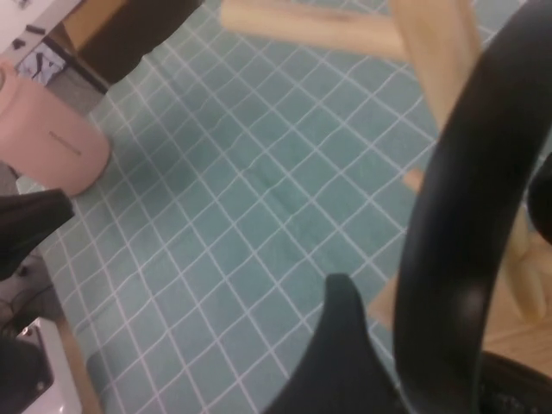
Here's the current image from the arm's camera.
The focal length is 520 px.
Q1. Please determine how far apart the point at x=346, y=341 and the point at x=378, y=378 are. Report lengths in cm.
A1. 1.2 cm

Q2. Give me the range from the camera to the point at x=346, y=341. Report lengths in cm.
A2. 8.3 cm

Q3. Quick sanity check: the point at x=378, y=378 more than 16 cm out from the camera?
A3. no

